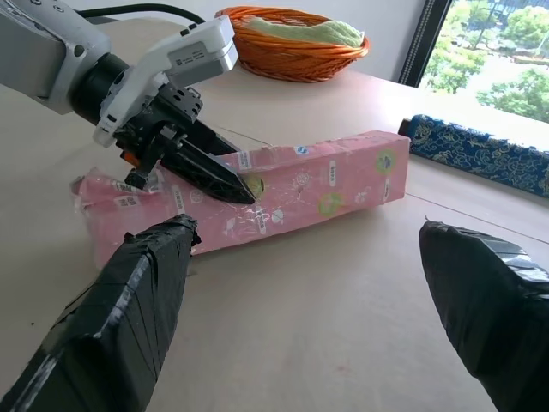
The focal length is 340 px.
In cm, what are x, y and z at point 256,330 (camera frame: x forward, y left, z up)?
(19.8, 0.8, -7.4)

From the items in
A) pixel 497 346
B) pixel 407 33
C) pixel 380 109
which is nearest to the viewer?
pixel 497 346

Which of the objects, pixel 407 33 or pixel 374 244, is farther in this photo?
pixel 407 33

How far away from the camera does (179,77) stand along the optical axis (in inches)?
8.25

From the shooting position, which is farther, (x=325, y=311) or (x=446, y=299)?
(x=325, y=311)

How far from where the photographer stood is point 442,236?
3.51 inches

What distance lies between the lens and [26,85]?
0.195 metres

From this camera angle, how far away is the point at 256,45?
1.710ft

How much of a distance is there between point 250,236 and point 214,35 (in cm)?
13.4

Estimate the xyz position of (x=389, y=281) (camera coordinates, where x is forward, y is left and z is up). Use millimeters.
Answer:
(238, -85, -54)

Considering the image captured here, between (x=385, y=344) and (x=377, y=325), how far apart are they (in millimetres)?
13

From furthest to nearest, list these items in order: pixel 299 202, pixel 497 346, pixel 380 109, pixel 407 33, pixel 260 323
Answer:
pixel 407 33, pixel 380 109, pixel 299 202, pixel 260 323, pixel 497 346

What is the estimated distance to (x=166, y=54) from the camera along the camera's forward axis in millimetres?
188

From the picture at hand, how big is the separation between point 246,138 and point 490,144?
0.925 ft

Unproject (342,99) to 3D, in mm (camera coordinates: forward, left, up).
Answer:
(540, -117, 170)

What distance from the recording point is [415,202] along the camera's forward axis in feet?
1.070

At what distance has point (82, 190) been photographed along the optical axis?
20.3cm

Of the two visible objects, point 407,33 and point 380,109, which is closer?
point 380,109

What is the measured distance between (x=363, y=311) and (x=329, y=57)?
0.433 meters

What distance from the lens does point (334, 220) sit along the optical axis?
11.22 inches

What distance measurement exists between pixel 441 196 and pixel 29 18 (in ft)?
1.171

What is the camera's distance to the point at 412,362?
19.3 centimetres

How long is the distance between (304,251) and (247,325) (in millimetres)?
74
